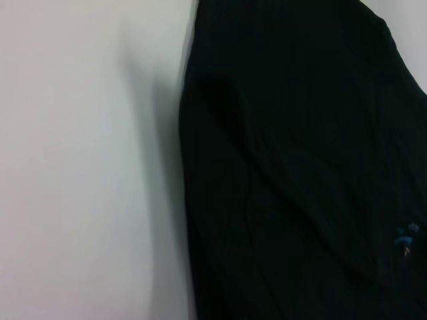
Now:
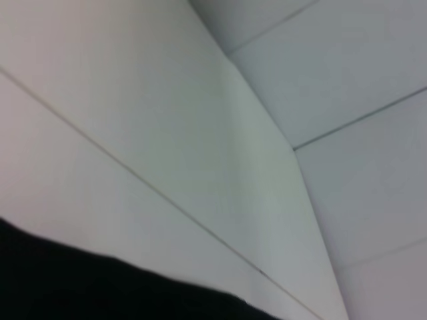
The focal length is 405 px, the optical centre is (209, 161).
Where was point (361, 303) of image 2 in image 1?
out of view
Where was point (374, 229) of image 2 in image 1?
out of view
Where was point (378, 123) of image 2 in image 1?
out of view
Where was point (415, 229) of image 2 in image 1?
out of view
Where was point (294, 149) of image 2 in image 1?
out of view
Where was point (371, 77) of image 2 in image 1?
out of view
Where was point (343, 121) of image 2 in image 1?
out of view
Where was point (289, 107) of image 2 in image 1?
out of view
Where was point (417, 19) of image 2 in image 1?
out of view
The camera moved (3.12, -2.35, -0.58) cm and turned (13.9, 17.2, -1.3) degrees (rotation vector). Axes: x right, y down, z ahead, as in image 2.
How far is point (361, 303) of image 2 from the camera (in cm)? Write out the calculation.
In image 1: out of view, so can't triangulate
Estimated depth ~ 84.4 cm
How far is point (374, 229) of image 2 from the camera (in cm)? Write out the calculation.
In image 1: out of view, so can't triangulate
Estimated depth ~ 90.0 cm
